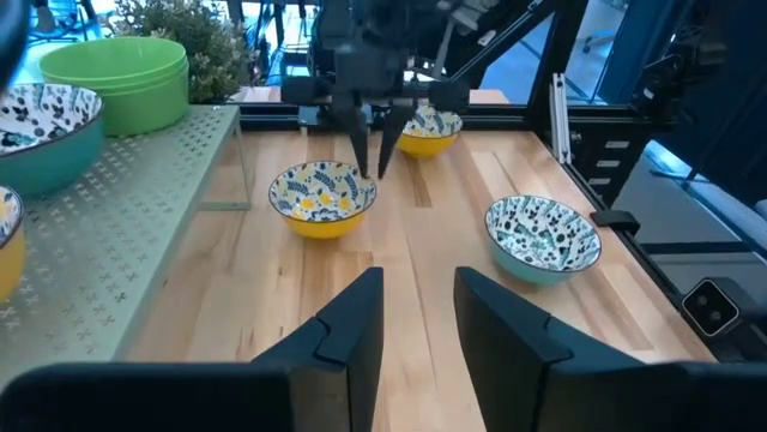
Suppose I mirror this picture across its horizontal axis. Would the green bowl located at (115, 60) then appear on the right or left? Left
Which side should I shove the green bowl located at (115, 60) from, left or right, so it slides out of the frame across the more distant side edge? Left
